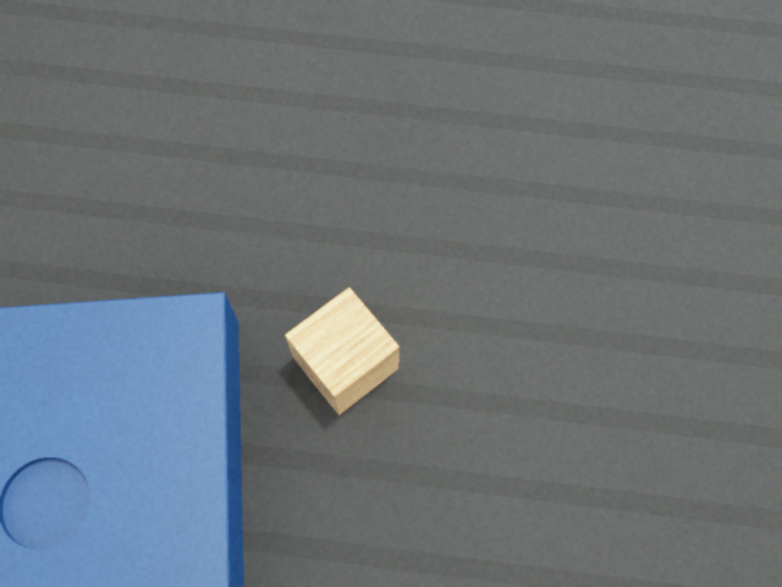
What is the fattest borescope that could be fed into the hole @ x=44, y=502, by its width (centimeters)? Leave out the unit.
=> 2.5
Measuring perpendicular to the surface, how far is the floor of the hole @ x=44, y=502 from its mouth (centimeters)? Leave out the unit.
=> 0.3
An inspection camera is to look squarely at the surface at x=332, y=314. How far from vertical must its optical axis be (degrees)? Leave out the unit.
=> 0
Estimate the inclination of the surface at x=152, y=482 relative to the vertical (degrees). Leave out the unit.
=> 90
